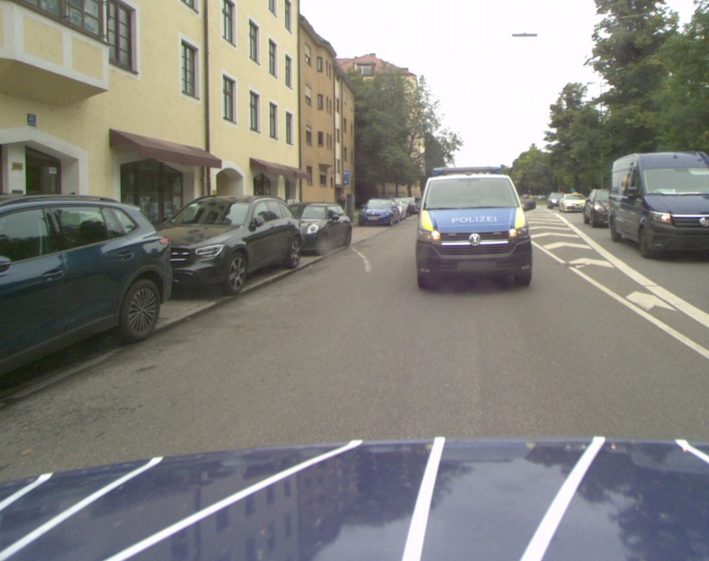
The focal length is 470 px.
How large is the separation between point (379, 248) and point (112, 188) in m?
7.53

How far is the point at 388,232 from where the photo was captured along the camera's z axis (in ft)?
72.1

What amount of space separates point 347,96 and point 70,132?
36430 millimetres

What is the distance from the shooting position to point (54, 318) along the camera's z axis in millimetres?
4756

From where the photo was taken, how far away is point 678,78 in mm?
21219

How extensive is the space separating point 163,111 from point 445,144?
151 ft

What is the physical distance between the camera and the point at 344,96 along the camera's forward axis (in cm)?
4324

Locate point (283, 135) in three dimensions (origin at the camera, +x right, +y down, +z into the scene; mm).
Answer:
(-3860, -8194, 26829)

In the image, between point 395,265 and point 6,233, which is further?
point 395,265

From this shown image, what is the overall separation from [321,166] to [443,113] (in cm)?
2618

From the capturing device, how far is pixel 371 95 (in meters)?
54.1

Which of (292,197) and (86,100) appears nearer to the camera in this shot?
(86,100)

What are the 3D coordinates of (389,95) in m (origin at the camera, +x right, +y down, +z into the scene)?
(4.06, -21.08, 51.83)

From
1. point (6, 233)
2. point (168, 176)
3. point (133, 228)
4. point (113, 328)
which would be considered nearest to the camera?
point (6, 233)

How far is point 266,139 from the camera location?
24381 mm

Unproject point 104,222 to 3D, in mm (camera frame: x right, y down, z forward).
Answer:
(-2617, -667, 5625)

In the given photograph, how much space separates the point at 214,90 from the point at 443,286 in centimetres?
1448

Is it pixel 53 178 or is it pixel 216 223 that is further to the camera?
pixel 53 178

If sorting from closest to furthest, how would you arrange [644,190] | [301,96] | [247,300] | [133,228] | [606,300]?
[133,228] < [606,300] < [247,300] < [644,190] < [301,96]

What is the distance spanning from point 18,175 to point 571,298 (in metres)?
11.5

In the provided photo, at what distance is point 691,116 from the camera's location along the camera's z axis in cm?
1963

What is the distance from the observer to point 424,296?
7811 mm

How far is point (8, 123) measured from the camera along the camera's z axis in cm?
1053
